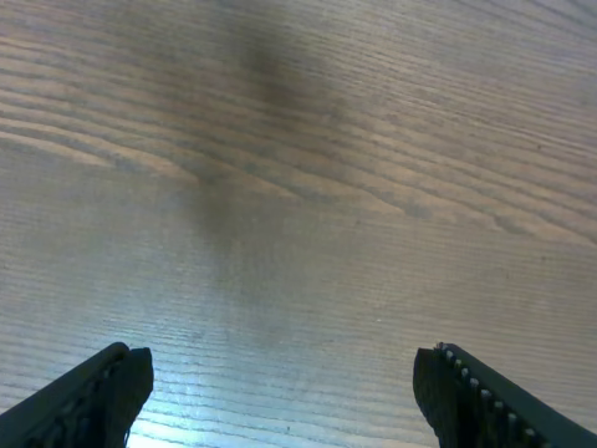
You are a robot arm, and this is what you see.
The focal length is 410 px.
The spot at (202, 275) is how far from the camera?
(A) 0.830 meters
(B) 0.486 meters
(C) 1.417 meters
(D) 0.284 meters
D
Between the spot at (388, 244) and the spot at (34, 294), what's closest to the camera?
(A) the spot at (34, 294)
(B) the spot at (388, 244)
A
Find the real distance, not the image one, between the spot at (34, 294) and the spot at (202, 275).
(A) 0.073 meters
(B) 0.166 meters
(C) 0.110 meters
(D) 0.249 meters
C
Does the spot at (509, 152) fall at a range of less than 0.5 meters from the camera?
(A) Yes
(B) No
A
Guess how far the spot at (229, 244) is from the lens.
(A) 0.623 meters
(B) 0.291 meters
B
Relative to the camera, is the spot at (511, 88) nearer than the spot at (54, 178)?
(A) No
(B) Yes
A
